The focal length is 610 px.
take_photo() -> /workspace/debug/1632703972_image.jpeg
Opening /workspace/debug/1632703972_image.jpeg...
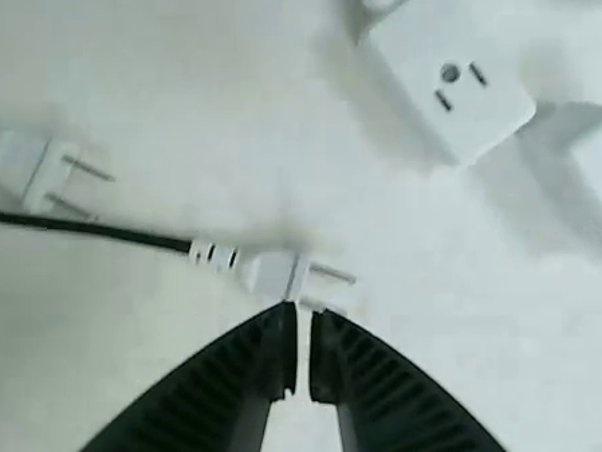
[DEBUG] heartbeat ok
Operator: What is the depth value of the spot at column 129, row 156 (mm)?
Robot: 186 millimetres
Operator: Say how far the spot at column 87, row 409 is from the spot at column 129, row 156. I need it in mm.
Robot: 85 millimetres
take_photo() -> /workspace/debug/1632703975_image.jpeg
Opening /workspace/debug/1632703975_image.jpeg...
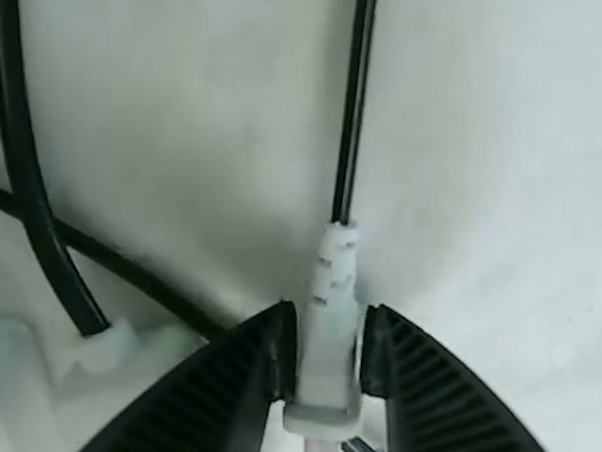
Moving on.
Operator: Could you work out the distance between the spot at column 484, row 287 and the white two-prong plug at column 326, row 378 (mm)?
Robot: 37 millimetres
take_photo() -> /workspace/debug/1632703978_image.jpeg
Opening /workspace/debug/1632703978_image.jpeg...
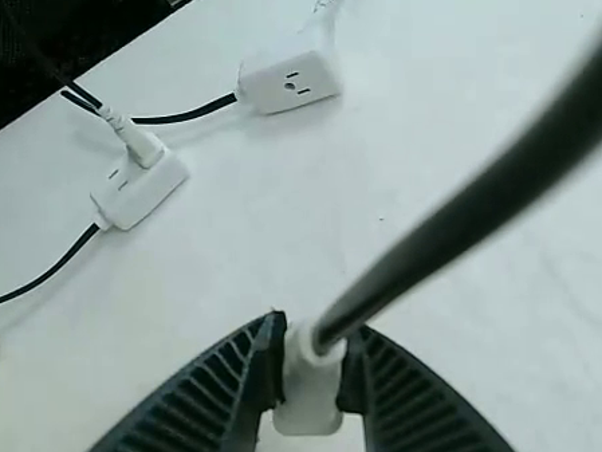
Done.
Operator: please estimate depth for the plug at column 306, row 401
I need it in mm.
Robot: 125 millimetres
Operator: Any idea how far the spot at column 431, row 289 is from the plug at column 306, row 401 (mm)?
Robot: 124 millimetres
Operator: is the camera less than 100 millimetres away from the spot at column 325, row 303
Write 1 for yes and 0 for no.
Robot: 0
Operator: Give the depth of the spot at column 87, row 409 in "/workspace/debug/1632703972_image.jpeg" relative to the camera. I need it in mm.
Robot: 201 millimetres
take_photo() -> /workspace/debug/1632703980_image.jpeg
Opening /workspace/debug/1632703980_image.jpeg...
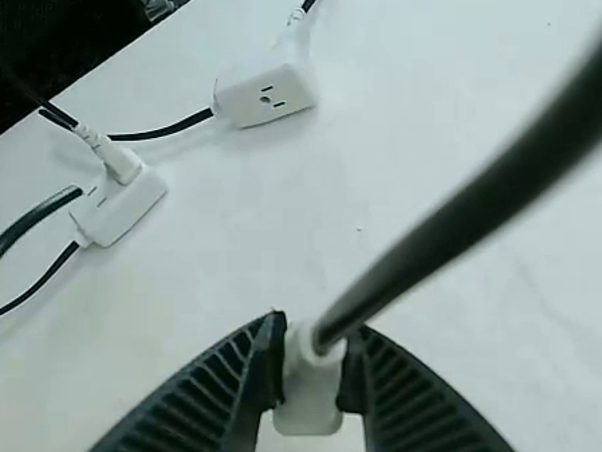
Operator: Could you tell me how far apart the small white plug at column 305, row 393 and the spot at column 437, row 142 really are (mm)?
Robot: 167 millimetres
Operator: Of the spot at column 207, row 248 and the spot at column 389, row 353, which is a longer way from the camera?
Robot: the spot at column 207, row 248
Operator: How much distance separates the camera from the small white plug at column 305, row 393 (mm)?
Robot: 124 millimetres
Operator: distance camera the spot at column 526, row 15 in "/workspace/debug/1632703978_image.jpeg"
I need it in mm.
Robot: 270 millimetres
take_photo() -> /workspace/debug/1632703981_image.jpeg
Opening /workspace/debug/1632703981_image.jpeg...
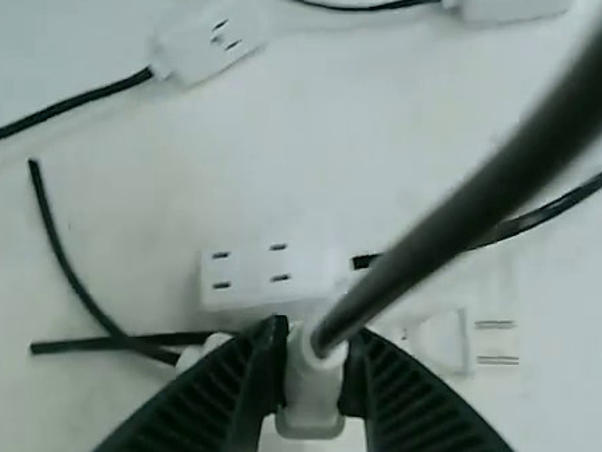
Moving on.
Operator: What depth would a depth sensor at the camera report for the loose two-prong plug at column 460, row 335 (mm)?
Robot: 212 millimetres
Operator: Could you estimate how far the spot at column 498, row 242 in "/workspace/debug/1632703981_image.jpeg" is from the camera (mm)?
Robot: 223 millimetres
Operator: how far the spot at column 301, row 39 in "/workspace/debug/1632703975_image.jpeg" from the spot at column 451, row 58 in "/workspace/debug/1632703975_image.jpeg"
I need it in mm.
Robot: 26 millimetres
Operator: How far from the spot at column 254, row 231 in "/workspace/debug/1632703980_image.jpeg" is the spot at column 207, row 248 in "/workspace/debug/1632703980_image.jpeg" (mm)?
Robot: 26 millimetres
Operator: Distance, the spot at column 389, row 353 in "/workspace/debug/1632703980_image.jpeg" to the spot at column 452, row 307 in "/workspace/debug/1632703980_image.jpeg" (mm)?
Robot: 120 millimetres
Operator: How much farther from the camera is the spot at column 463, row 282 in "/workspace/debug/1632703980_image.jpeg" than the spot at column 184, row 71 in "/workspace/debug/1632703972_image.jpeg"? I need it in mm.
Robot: 52 millimetres
